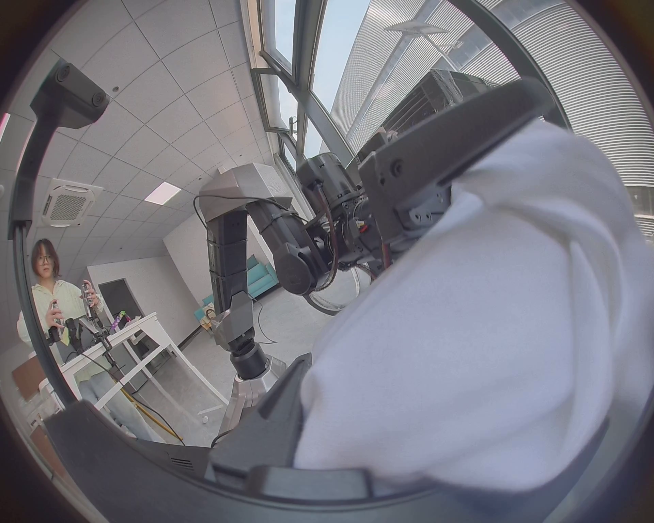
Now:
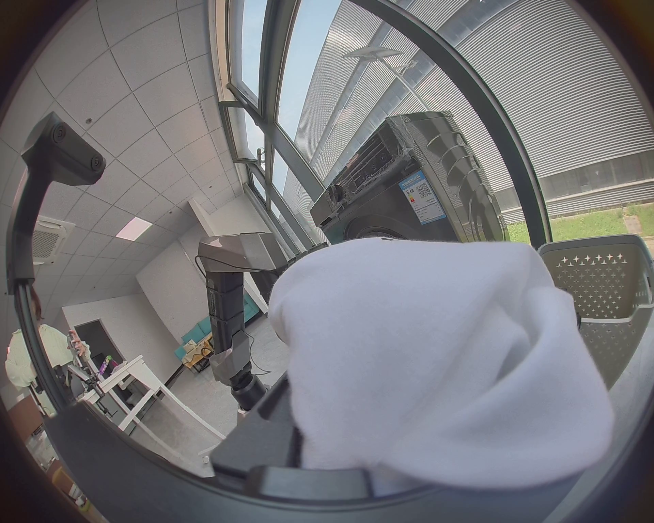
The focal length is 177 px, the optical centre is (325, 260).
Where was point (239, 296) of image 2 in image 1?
[241, 252]
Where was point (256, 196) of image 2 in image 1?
[287, 167]
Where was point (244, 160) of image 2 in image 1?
[276, 130]
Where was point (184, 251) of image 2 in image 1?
hidden
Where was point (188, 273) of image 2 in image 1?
hidden
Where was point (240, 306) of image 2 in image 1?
[242, 263]
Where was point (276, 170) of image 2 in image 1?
[308, 140]
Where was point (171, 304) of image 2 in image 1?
[195, 267]
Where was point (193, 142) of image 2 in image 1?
[224, 109]
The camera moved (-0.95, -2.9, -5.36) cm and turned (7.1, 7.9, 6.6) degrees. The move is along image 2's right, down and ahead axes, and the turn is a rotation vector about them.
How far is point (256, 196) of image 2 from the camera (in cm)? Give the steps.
In image 1: (287, 167)
Lens distortion: too large to triangulate
Depth ≈ 417.8 cm
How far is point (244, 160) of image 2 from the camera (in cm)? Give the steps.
In image 1: (276, 130)
Lens distortion: too large to triangulate
Depth ≈ 289.1 cm
